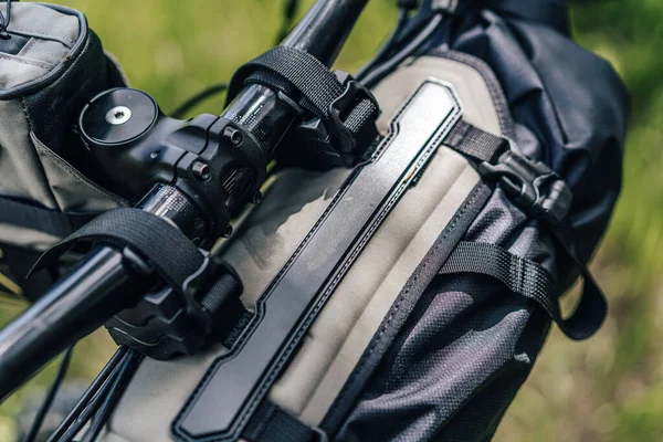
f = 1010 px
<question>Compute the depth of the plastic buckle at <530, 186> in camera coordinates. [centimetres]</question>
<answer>Approximately 55.2 centimetres.</answer>
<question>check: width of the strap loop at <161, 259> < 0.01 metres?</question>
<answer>No.</answer>
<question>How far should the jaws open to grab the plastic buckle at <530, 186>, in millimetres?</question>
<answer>Approximately 27 millimetres.</answer>
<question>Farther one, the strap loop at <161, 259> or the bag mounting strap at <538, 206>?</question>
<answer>The bag mounting strap.</answer>
